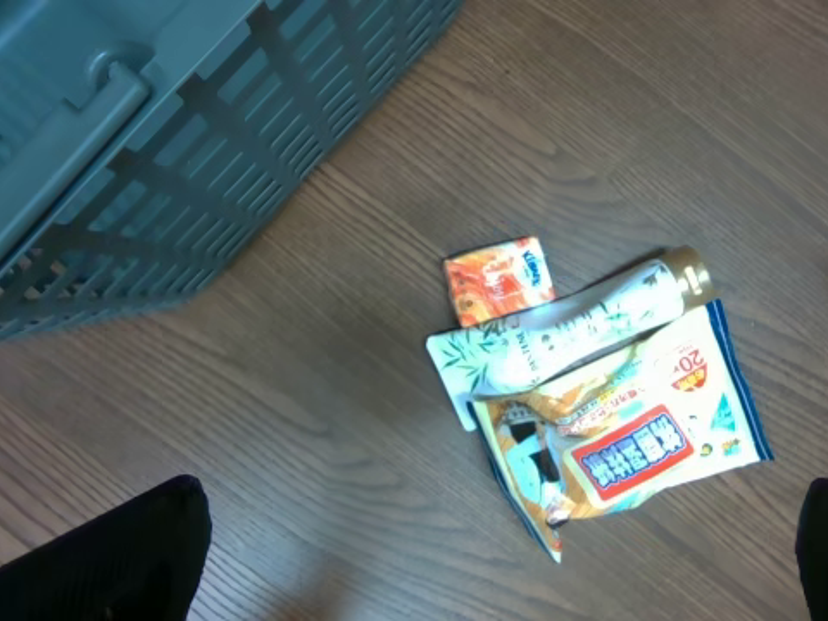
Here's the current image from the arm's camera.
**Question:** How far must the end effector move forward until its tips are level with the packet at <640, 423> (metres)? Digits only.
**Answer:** 0.268

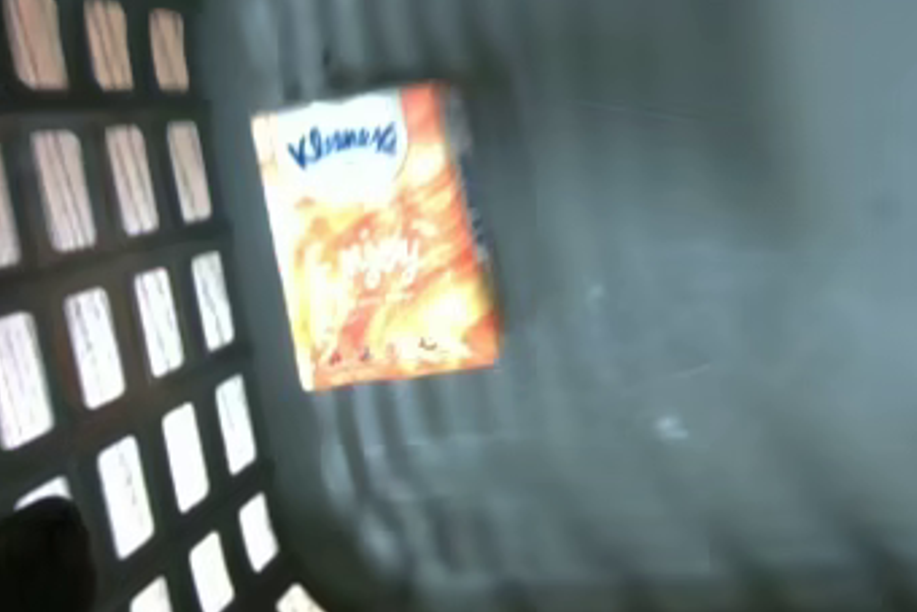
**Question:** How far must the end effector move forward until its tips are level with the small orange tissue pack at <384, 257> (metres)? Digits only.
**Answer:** 0.137

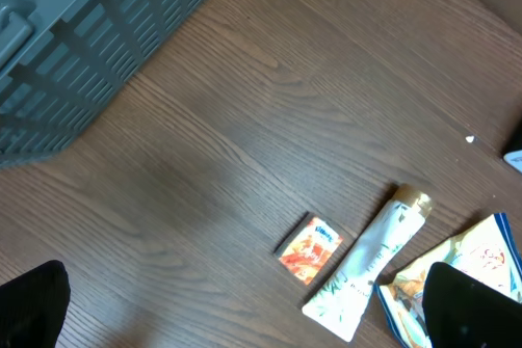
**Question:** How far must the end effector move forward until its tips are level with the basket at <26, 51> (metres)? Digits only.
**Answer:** 0.130

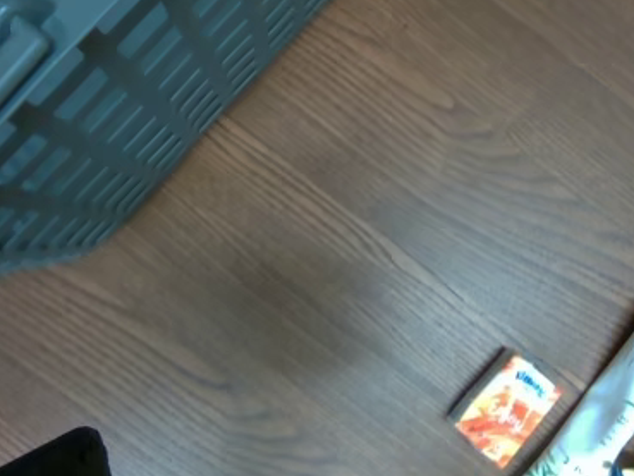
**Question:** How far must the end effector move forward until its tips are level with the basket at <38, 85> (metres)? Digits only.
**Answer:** 0.130

